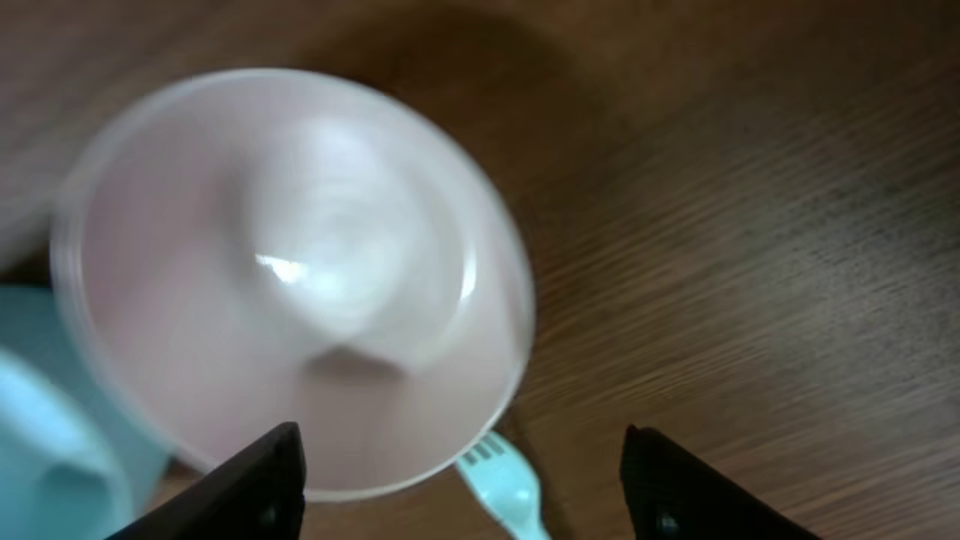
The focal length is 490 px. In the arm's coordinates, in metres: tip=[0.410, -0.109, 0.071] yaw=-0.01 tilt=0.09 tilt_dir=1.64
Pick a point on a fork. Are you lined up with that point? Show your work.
Fork: at (495, 470)
Where the gripper would land: (478, 288)
Gap right in the image ~ 0.008 m
Gap up in the image ~ -0.077 m
Image right, in the arm's axes = (cos(yaw), sin(yaw)) = (cos(-0.01), sin(-0.01)) = (1.000, -0.010)
Image up, in the arm's axes = (-sin(yaw), cos(yaw)) = (0.010, 1.000)
Move = gap right * image right + gap up * image up = 0.008 * (1.000, -0.010) + (-0.077) * (0.010, 1.000) = (0.007, -0.077) m
New position = tip + move = (0.410, -0.109) + (0.007, -0.077) = (0.417, -0.186) m
Distance to move = sqrt(0.007**2 + (-0.077)**2) = 0.077 m
Lined up (within 0.02 m)? 0.077 >= 0.02, so no
